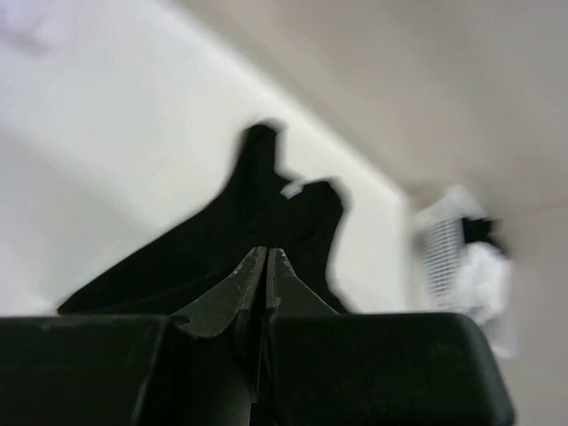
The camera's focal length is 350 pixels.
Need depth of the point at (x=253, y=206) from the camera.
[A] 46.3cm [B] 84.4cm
[A]
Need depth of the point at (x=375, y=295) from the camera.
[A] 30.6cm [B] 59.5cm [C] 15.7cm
[B]
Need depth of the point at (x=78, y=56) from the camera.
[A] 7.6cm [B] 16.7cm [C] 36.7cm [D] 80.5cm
[C]
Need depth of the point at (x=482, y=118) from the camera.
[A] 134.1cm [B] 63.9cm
[B]
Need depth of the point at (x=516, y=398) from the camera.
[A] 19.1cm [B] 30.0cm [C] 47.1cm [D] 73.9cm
[D]
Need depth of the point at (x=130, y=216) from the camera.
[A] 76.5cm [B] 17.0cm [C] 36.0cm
[C]
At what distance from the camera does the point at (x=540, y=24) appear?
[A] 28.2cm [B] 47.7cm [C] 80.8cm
[B]
